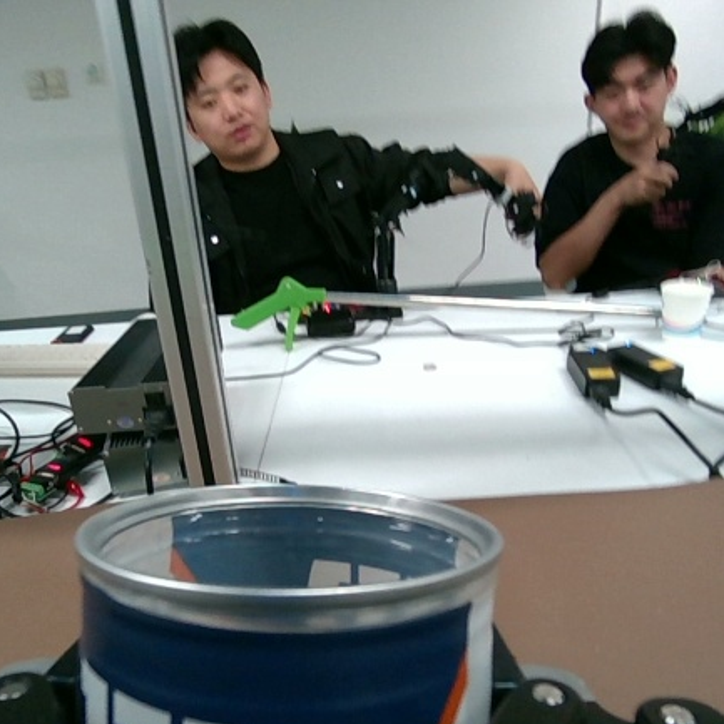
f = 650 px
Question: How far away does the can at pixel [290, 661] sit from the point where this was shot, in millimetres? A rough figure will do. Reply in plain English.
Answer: Close to 89 mm.

